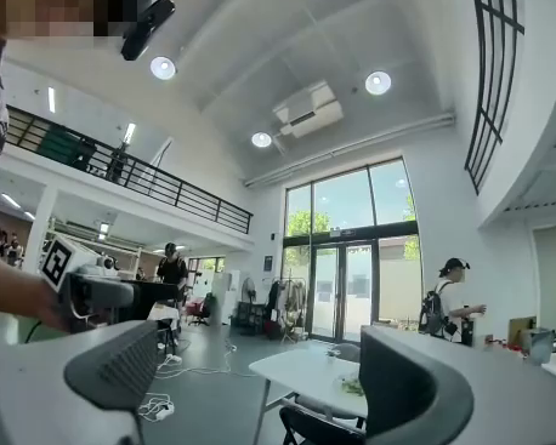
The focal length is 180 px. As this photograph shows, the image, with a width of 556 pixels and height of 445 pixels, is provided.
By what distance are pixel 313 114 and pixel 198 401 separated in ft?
17.648

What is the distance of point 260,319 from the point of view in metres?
4.609

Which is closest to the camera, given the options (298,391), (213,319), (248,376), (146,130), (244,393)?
(298,391)

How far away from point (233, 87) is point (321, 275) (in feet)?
17.803

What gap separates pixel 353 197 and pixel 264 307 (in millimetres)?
3893

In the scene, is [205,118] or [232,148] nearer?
[205,118]

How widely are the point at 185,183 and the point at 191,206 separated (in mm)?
684

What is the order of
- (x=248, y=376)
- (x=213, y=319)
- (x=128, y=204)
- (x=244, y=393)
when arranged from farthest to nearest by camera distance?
1. (x=213, y=319)
2. (x=128, y=204)
3. (x=248, y=376)
4. (x=244, y=393)

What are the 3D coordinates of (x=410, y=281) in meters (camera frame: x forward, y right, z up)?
(3.374, 2.865, -1.196)

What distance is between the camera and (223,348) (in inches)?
121.93

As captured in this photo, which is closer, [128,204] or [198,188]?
[128,204]

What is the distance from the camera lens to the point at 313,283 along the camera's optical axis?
4.661 m

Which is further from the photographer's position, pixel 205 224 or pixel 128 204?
pixel 205 224

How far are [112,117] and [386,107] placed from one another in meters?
7.647

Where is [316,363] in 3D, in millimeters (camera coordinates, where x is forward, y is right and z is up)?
(1037, 284, -950)

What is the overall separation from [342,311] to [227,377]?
303.3cm

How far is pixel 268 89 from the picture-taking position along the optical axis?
4.232 metres

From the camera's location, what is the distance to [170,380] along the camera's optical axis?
62.03 inches

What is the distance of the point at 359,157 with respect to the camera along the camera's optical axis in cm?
475.4

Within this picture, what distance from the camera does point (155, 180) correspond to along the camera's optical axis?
4.301 meters

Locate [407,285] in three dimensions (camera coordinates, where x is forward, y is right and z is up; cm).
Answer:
(339.7, 280.1, -128.1)

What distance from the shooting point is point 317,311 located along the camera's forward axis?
434.6 cm

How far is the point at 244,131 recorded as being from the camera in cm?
533.6
